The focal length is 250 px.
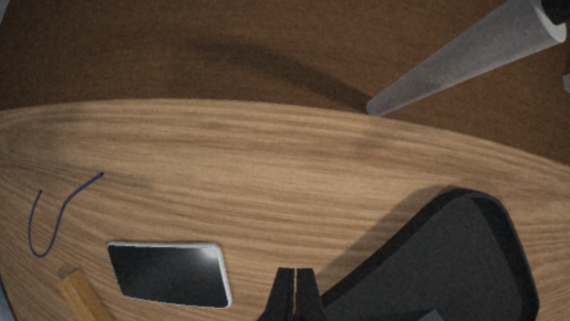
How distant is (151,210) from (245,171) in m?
0.105

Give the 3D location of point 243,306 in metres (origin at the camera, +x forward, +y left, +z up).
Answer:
(0.208, 0.043, -0.142)

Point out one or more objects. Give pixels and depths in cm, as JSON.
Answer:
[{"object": "block", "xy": [85, 303], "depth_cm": 20.4}, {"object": "phone", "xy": [171, 273], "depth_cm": 20.4}, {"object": "tray", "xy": [428, 277], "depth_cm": 19.0}]

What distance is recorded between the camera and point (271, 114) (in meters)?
0.198

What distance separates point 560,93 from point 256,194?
2.337 m

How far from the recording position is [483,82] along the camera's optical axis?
104.1 centimetres

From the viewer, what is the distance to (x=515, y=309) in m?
0.179

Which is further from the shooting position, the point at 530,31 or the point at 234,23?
the point at 234,23

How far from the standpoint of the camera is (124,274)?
0.690 ft

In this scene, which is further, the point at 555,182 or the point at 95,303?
the point at 95,303

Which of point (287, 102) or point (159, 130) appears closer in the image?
point (159, 130)

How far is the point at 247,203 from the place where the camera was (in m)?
0.203

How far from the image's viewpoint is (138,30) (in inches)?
46.85

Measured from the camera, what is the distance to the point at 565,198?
6.71 inches

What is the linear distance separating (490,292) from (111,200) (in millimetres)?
441

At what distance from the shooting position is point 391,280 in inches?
7.59

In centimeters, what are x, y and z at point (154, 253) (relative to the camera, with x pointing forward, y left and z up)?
(20.5, 12.8, -8.8)

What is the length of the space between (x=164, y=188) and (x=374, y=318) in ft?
0.784
